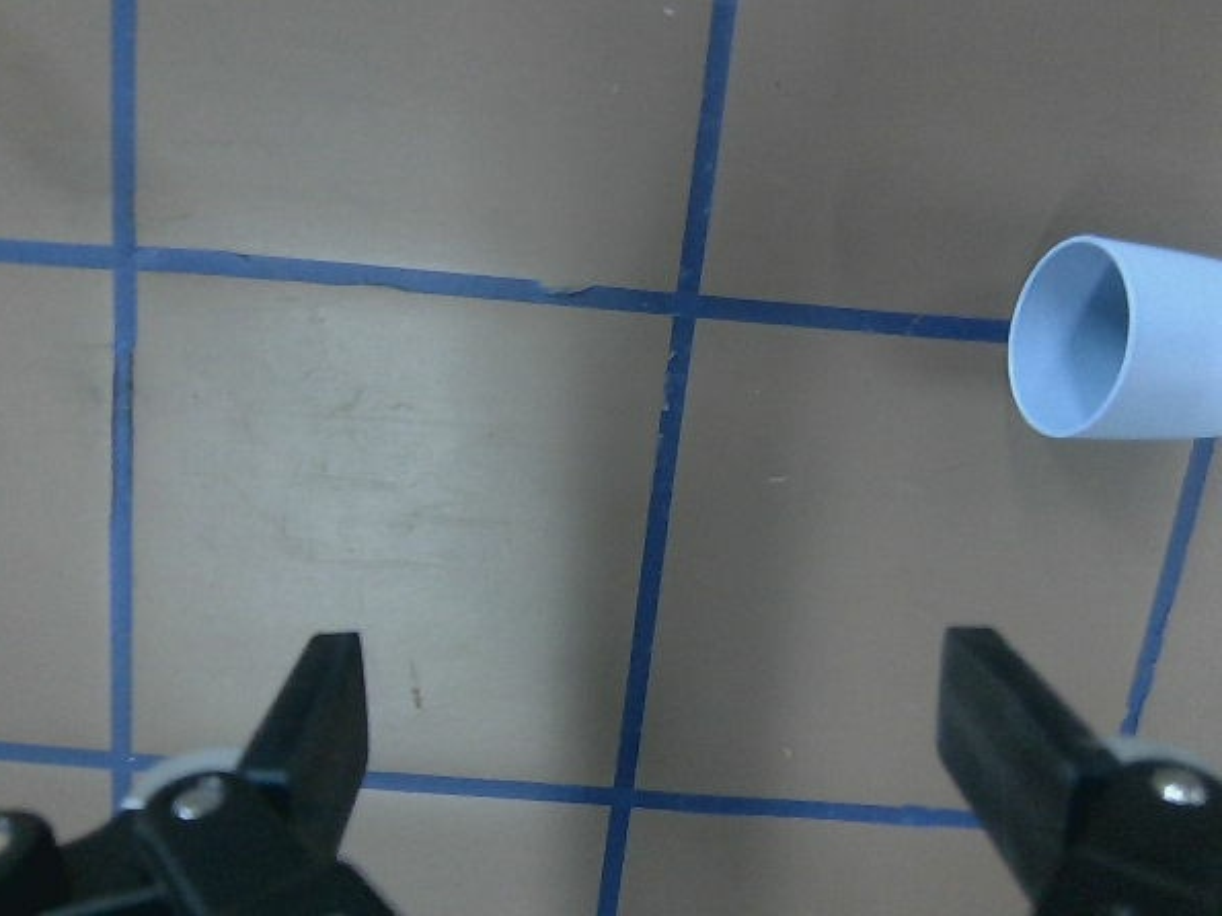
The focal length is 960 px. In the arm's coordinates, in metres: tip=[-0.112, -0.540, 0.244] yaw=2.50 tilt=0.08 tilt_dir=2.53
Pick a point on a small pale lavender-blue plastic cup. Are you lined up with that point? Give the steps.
Small pale lavender-blue plastic cup: pixel (1105, 304)
Spot straight below the gripper: (571, 386)
Gap right in the picture ≈ 0.220 m
Gap up in the picture ≈ 0.033 m
Picture right, in the arm's axes = (cos(yaw), sin(yaw)) = (cos(2.50), sin(2.50)) = (-0.801, 0.598)
Picture up, in the arm's axes = (-sin(yaw), cos(yaw)) = (-0.598, -0.801)
Move = gap right × picture right + gap up × picture up = 0.220 × (-0.801, 0.598) + 0.033 × (-0.598, -0.801) = (-0.196, 0.105) m
Goal = tip + move = (-0.112, -0.540) + (-0.196, 0.105) = (-0.308, -0.435) m
Distance to move = √((-0.196)² + 0.105²) = 0.222 m
Lined up (within 0.02 m)? 0.222 ≥ 0.02, so no
